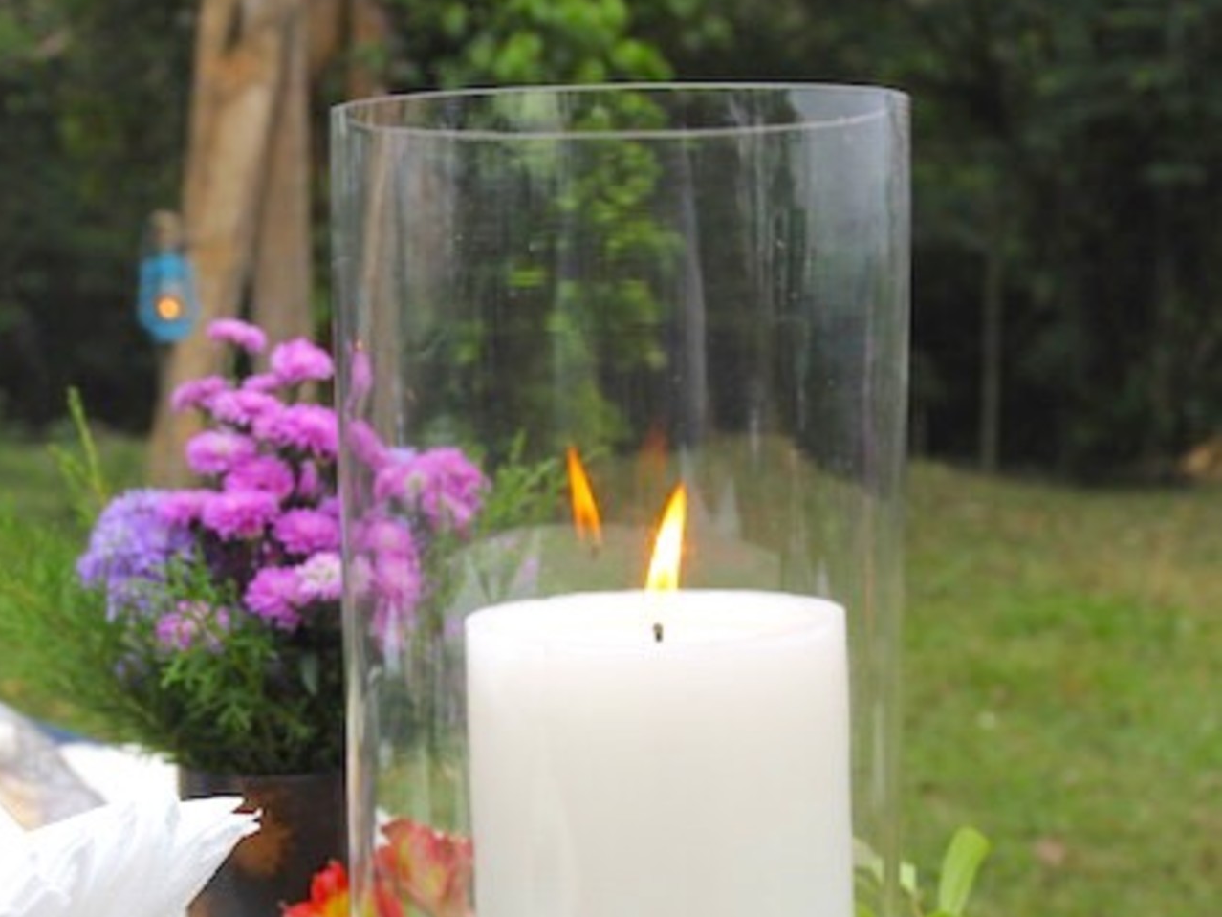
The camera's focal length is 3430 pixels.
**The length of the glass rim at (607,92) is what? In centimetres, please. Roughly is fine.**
Maybe 15 cm.

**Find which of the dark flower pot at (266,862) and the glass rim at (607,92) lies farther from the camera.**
The dark flower pot, it's more distant.

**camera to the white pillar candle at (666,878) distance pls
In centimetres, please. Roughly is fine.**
Approximately 88 cm.

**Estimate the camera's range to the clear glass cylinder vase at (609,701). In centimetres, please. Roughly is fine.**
The clear glass cylinder vase at (609,701) sits about 88 cm away.

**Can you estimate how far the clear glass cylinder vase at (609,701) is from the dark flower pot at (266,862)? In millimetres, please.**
Estimated: 308 mm.

